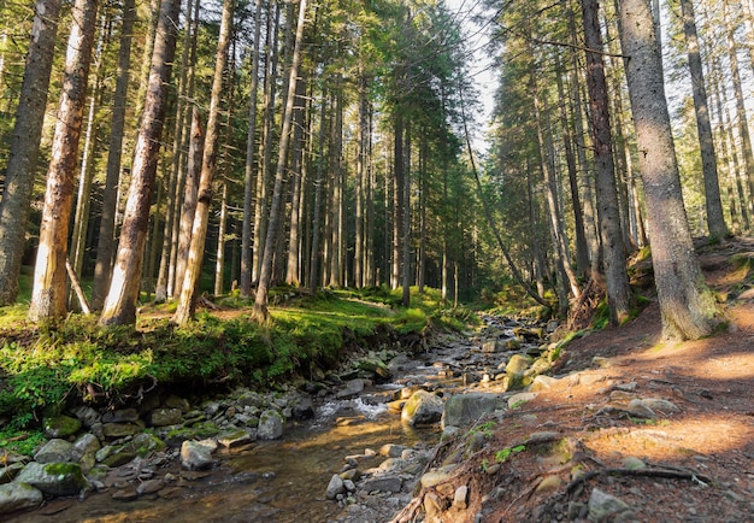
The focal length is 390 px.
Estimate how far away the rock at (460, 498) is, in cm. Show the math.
Edge pixels: (463, 485), (458, 508)
Real size ~ 18.0 cm
Size in the image = sqrt((463 - 458)**2 + (508 - 485)**2) = 24 px
Depth = focal length * real size / size in the image = 390 * 18.0 / 24 = 292.5 cm
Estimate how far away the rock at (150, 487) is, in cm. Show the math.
Edge pixels: (136, 489), (165, 484)
Real size ~ 37.2 cm
Size in the image = sqrt((165 - 136)**2 + (489 - 484)**2) = 29 px
Depth = focal length * real size / size in the image = 390 * 37.2 / 29 = 500.3 cm
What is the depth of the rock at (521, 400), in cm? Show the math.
Edge pixels: (507, 405), (536, 393)
Real size ~ 40.6 cm
Size in the image = sqrt((536 - 507)**2 + (405 - 393)**2) = 31 px
Depth = focal length * real size / size in the image = 390 * 40.6 / 31 = 510.8 cm
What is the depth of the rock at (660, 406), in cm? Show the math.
Edge pixels: (642, 403), (678, 408)
Real size ~ 31.9 cm
Size in the image = sqrt((678 - 642)**2 + (408 - 403)**2) = 36 px
Depth = focal length * real size / size in the image = 390 * 31.9 / 36 = 345.6 cm
